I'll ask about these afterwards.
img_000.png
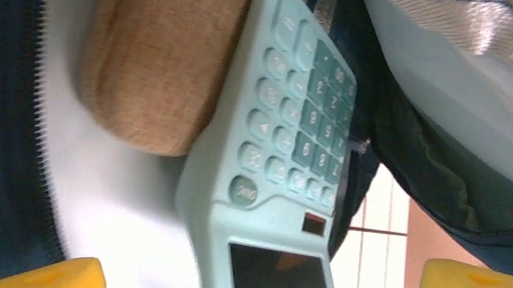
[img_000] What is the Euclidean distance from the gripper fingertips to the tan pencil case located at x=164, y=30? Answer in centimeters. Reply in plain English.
The tan pencil case located at x=164, y=30 is 9.3 cm away.
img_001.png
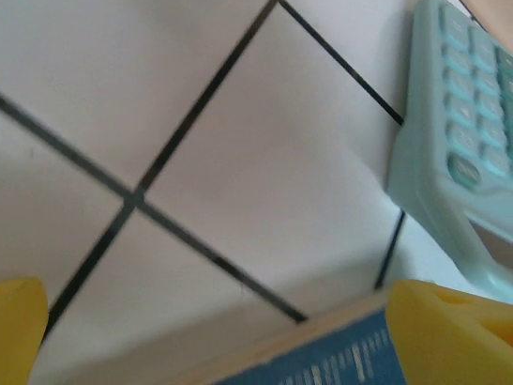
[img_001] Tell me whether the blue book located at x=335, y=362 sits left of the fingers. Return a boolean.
False
